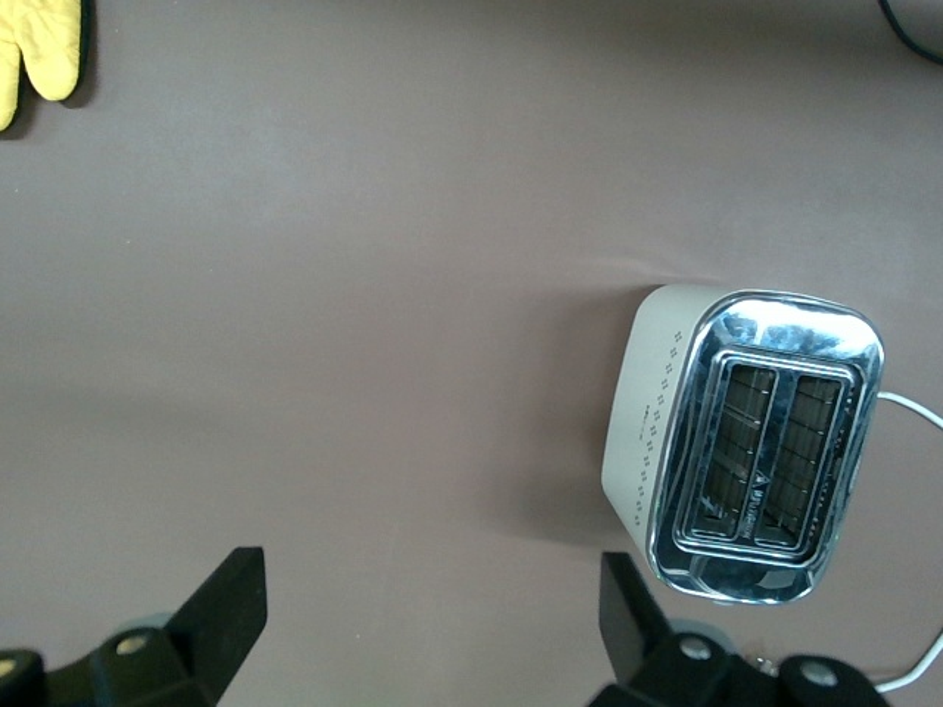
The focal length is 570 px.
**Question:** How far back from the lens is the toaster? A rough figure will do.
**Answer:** It's about 449 mm away.

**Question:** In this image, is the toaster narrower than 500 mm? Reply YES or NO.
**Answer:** YES

